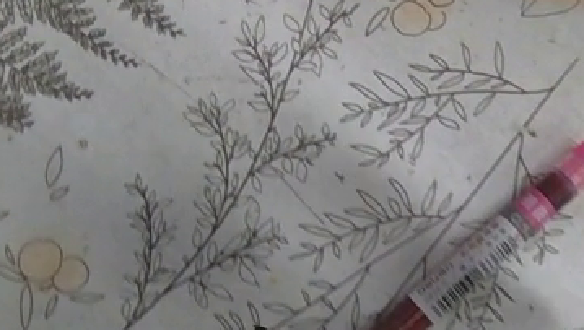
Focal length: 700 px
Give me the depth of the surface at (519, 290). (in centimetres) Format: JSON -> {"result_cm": 16.6}
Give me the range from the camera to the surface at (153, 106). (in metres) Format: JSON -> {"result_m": 0.179}
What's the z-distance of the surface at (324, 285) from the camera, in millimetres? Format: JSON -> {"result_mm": 171}
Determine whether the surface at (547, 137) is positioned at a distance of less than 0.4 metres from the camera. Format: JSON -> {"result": true}
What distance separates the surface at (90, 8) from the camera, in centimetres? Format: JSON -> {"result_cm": 18.3}
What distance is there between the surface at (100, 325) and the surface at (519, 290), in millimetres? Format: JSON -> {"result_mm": 101}
